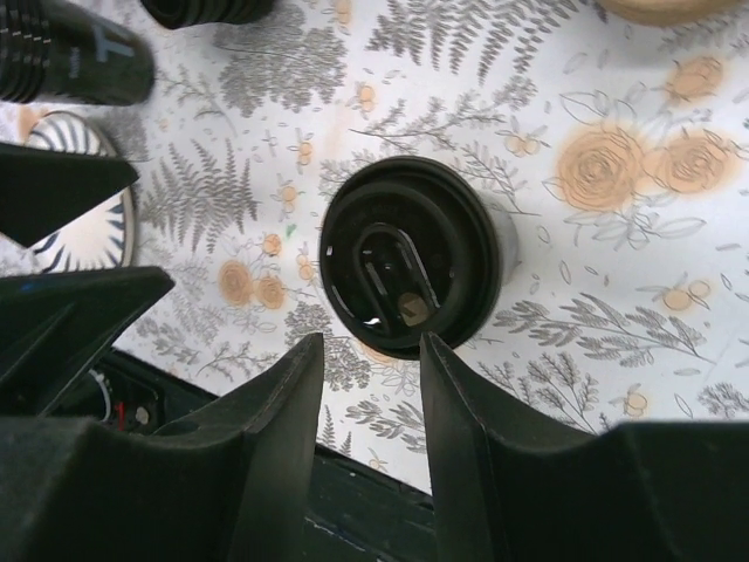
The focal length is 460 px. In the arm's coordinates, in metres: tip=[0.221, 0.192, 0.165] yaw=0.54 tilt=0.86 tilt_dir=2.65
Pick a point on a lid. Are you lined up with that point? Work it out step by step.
Lid: at (412, 260)
Spot straight below the gripper: (432, 316)
Offset right in the image ≈ -0.008 m
Offset up in the image ≈ 0.023 m
Image right, in the arm's axes = (cos(yaw), sin(yaw)) = (cos(0.54), sin(0.54)) = (0.858, 0.514)
Image up, in the arm's axes = (-sin(yaw), cos(yaw)) = (-0.514, 0.858)
Move = offset right × image right + offset up × image up = -0.008 × (0.858, 0.514) + 0.023 × (-0.514, 0.858) = (-0.019, 0.016) m
Goal = tip + move = (0.221, 0.192) + (-0.019, 0.016) = (0.202, 0.208) m
Length of the move = √((-0.019)² + 0.016²) = 0.025 m
Lined up (within 0.02 m)? 0.025 ≥ 0.02, so no
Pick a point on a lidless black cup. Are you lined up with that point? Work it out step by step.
Lidless black cup: at (78, 57)
Spot straight below the gripper: (432, 316)
Offset right in the image ≈ -0.304 m
Offset up in the image ≈ 0.156 m
Image right, in the arm's axes = (cos(yaw), sin(yaw)) = (cos(0.54), sin(0.54)) = (0.858, 0.514)
Image up, in the arm's axes = (-sin(yaw), cos(yaw)) = (-0.514, 0.858)
Move = offset right × image right + offset up × image up = -0.304 × (0.858, 0.514) + 0.156 × (-0.514, 0.858) = (-0.341, -0.022) m
Goal = tip + move = (0.221, 0.192) + (-0.341, -0.022) = (-0.120, 0.170) m
Length of the move = √((-0.341)² + (-0.022)²) = 0.342 m
Lined up (within 0.02 m)? 0.342 ≥ 0.02, so no
